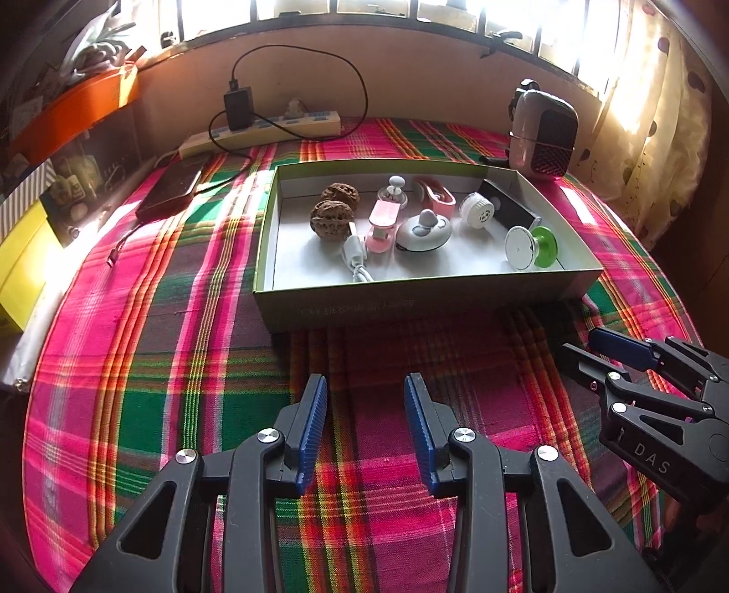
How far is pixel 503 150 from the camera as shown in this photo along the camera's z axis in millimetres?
396

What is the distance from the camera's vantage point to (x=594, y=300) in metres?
0.18

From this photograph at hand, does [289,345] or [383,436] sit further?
[289,345]

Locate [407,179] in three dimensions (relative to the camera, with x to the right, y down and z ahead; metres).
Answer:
(0.040, -0.121, 0.237)

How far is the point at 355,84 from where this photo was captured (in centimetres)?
38.5

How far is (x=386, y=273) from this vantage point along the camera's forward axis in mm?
183

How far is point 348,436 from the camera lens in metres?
0.12

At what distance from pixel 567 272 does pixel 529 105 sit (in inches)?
10.00

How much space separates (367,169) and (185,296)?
0.595ft

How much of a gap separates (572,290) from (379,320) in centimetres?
15.0

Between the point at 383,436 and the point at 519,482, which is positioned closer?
the point at 519,482

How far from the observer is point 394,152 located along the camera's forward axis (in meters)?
0.32

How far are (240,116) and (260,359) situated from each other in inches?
15.23

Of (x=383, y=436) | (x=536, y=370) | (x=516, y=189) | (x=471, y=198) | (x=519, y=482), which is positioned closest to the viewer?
(x=519, y=482)

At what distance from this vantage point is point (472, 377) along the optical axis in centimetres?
14.3

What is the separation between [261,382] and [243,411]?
1.8 centimetres

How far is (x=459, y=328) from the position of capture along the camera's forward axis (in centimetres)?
16.2

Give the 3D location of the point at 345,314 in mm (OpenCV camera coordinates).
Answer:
(-10, 3, 147)

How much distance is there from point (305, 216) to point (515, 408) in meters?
0.20

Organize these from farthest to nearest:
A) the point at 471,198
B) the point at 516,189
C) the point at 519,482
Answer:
the point at 516,189
the point at 471,198
the point at 519,482

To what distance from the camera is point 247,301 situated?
16.7cm

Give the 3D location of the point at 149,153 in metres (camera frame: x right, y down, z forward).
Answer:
(-0.435, -0.317, 0.374)

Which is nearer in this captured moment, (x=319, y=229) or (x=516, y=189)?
(x=319, y=229)
